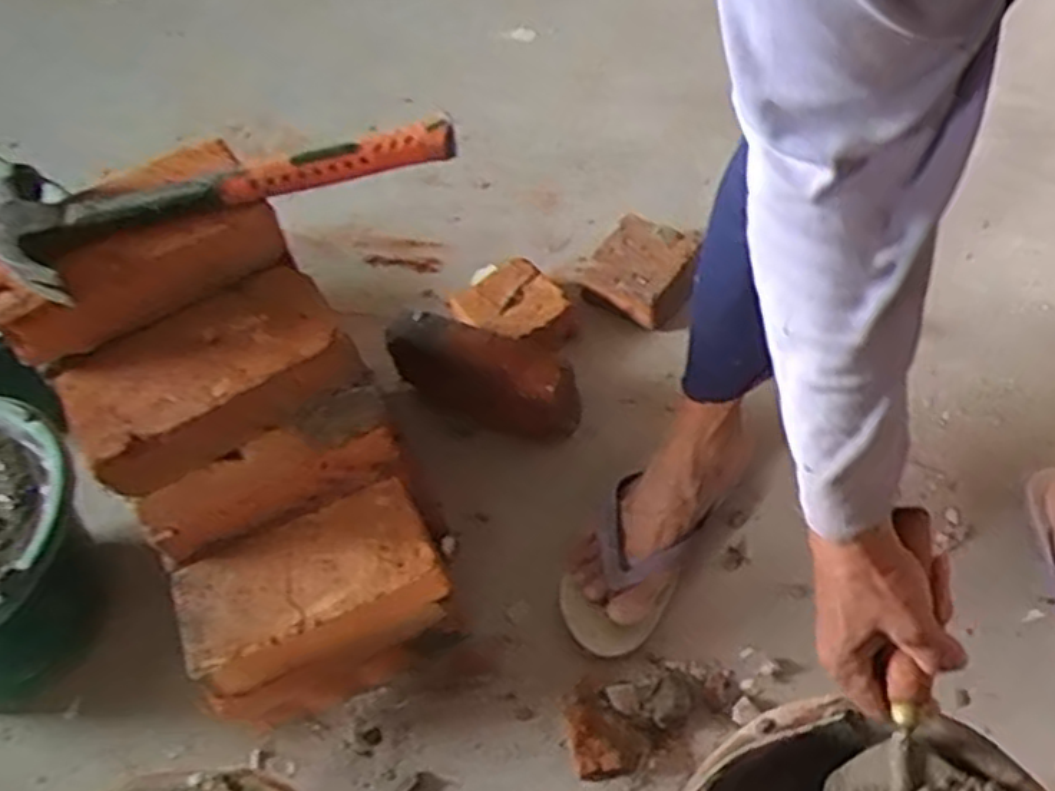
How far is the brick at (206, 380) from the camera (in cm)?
63.8
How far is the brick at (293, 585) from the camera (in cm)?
71.6
